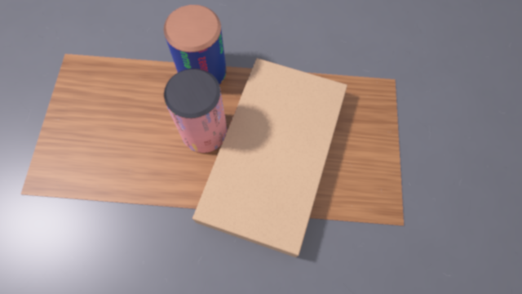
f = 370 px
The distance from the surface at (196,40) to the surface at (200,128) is 0.114 m.
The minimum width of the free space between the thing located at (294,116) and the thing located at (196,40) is 0.041 m.
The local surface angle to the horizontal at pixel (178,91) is 0°.
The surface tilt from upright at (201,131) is 0°.
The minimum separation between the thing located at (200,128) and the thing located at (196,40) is 0.032 m.
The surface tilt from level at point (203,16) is 0°.
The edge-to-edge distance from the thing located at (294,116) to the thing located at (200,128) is 0.004 m.
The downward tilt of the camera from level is 69°.
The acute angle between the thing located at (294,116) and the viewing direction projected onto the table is 16°.
